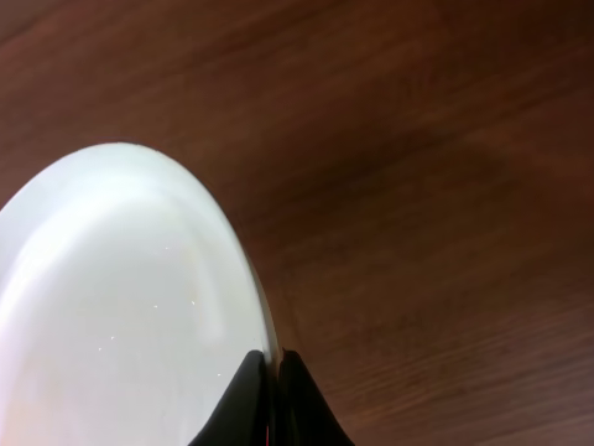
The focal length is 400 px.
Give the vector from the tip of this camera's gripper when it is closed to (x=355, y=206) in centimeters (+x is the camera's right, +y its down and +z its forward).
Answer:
(4.4, -4.5, 17.1)

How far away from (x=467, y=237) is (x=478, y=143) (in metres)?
0.060

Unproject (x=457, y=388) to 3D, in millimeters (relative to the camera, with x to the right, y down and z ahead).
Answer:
(94, 98, 242)

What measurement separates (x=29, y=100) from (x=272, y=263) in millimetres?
249

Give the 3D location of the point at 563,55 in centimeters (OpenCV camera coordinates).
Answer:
(16.4, -10.4, 25.6)

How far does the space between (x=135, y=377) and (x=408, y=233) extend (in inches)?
7.27

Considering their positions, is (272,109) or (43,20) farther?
(43,20)

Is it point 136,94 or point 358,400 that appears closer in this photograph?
point 358,400

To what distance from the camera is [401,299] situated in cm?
25.3

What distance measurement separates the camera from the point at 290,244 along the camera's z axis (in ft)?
0.883

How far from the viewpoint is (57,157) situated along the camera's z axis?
1.011ft

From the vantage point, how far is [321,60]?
281 millimetres

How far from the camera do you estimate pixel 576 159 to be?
9.74 inches

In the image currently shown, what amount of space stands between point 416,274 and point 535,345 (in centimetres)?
7.6

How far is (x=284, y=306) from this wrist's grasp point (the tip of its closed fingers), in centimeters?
17.2

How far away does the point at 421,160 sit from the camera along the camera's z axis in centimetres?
26.2

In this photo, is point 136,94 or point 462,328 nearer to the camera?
point 462,328

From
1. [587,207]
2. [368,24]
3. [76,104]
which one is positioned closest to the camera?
[587,207]

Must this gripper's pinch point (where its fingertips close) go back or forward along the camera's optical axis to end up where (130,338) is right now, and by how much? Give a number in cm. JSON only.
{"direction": "forward", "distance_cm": 3.1}

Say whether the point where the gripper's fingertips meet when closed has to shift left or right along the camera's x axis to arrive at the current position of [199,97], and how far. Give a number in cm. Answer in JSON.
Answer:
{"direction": "left", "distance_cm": 6.6}

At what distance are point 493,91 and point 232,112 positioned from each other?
173mm

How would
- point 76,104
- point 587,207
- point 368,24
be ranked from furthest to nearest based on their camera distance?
point 76,104, point 368,24, point 587,207

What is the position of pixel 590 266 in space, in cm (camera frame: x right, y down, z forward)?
(16.8, 2.5, 23.9)

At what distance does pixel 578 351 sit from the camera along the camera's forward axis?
9.25 inches

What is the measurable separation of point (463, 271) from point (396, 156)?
83mm

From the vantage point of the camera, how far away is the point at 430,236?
25.5 centimetres

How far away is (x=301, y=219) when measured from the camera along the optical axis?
270 mm
